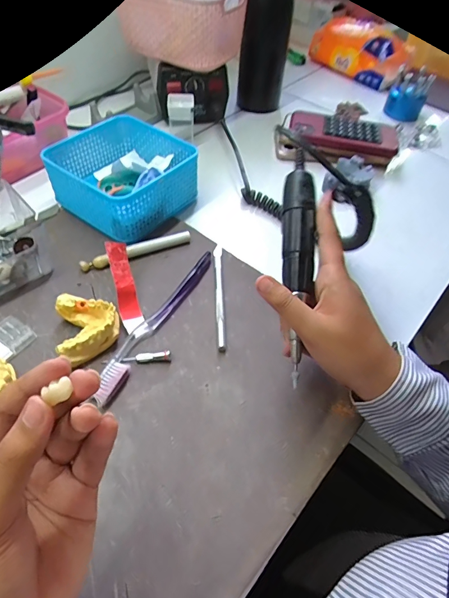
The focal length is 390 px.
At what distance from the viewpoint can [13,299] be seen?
37.5cm

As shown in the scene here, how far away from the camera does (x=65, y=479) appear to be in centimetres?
20.2

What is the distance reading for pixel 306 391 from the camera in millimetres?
336

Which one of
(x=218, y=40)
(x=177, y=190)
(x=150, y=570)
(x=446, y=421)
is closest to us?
(x=150, y=570)

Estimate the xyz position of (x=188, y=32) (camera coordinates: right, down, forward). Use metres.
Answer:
(-0.043, -0.325, 0.478)

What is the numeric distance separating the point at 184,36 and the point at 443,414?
500 millimetres

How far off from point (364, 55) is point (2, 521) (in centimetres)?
79.2

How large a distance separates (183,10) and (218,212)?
24.0cm

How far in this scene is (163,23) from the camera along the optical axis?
19.60 inches

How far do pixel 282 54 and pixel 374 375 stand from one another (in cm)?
49.6

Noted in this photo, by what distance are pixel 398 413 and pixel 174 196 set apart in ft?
1.027

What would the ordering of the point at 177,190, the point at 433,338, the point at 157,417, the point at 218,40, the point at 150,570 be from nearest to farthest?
the point at 150,570, the point at 157,417, the point at 177,190, the point at 218,40, the point at 433,338

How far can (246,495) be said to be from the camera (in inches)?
11.08

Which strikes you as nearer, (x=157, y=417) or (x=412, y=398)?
(x=412, y=398)

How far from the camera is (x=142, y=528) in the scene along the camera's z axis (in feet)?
0.871

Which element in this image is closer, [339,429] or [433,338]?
[339,429]

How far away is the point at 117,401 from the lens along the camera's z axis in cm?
32.0

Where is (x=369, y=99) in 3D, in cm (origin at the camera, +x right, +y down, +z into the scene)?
(24.5, -33.9, 66.3)

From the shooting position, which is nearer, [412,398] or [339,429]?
[412,398]

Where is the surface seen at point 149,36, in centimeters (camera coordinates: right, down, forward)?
(-10.0, -34.9, 52.1)

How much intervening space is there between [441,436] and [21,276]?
0.383 metres

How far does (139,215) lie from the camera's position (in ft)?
1.343

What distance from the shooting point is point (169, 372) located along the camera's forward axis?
0.339 meters
